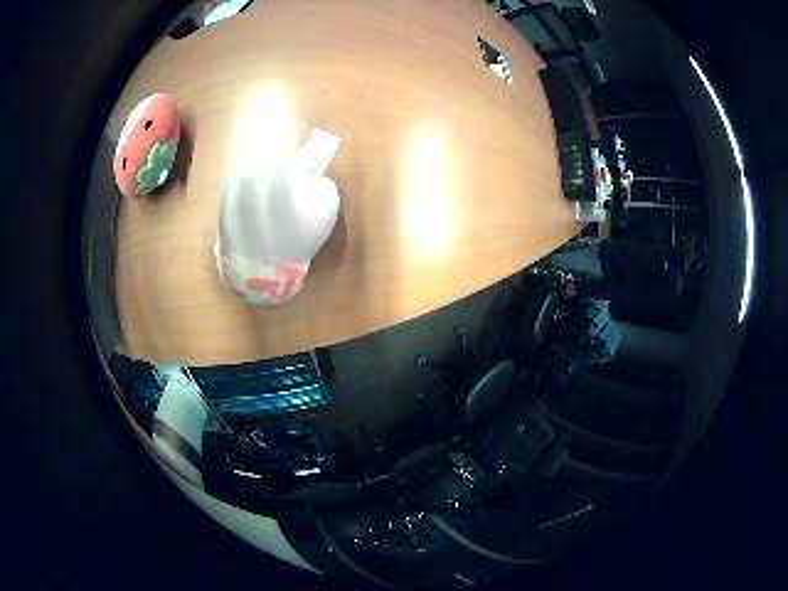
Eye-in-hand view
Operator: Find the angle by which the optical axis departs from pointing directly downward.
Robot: about 33 deg
